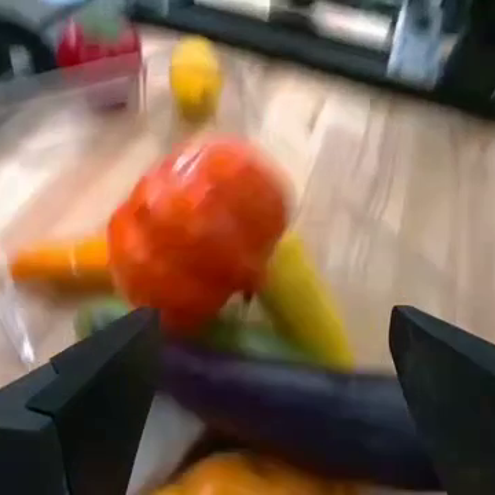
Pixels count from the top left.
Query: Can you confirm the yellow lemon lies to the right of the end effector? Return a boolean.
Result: False
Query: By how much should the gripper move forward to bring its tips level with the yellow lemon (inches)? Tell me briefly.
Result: Still 11.9 in.
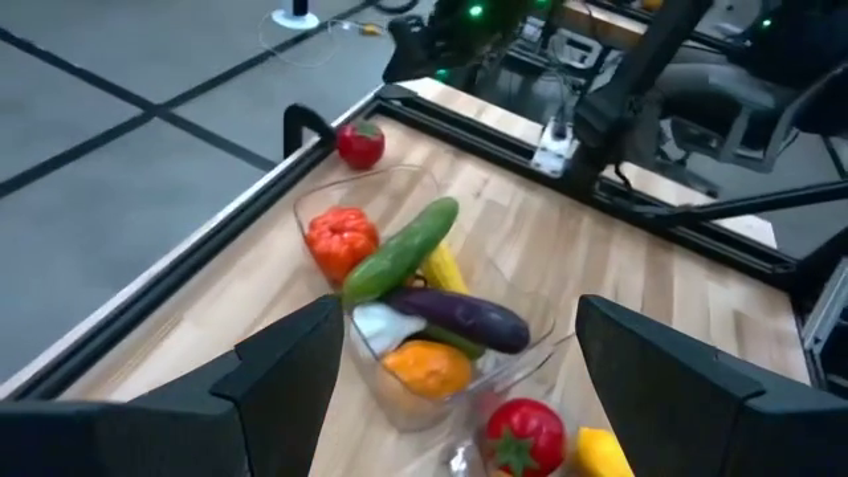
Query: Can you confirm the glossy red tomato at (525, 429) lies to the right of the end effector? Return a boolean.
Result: True
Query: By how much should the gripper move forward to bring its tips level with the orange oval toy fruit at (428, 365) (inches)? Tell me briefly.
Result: Still 9.2 in.
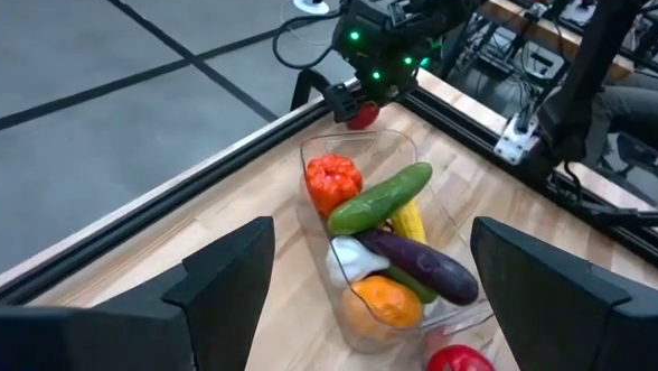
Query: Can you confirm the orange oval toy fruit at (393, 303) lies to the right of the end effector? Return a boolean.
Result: True
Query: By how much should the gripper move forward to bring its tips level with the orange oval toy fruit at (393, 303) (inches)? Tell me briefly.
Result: Still 8.6 in.
